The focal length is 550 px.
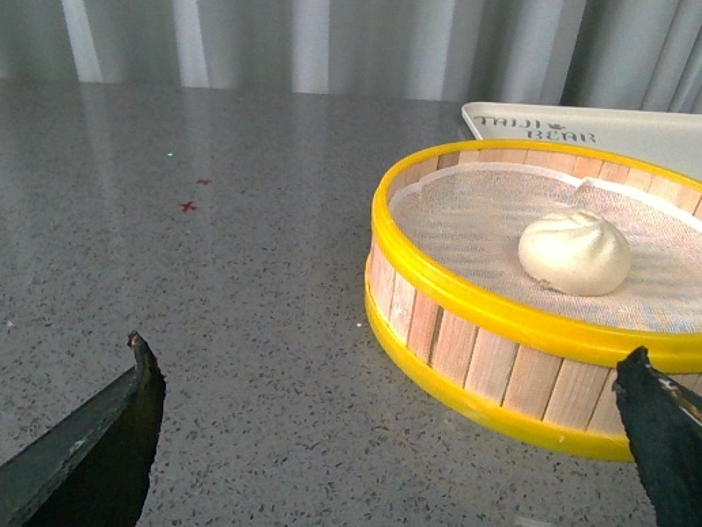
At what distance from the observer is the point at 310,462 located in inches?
9.03

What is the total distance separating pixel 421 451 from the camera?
0.778ft

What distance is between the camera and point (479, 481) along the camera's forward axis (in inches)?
8.92

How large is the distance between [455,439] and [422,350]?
1.68 inches

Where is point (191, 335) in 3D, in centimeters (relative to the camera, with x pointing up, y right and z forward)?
(-3.9, -8.7, 29.3)

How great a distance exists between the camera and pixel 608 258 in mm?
285

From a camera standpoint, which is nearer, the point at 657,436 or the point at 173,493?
the point at 657,436

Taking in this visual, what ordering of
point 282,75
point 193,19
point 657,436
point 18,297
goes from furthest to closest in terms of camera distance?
point 282,75 → point 193,19 → point 18,297 → point 657,436

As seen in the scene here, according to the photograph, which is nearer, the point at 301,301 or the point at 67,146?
the point at 301,301

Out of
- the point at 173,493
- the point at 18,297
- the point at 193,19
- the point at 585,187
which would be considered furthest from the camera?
the point at 193,19

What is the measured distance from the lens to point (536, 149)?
0.39m

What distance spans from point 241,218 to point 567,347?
0.871 feet

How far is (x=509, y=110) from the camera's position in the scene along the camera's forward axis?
27.52 inches

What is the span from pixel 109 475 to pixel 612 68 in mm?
777

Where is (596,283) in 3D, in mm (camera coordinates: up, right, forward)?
(-11, 130, 291)

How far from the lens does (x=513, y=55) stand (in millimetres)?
701

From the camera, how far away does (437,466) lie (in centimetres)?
23.2

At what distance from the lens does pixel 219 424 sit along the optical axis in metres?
0.24

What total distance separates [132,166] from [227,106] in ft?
0.68

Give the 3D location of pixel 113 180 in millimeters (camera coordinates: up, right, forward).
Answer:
(70, -201, 454)

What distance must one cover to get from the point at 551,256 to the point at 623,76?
1.727 feet

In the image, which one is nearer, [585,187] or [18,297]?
[18,297]

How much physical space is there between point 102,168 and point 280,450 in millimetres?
349
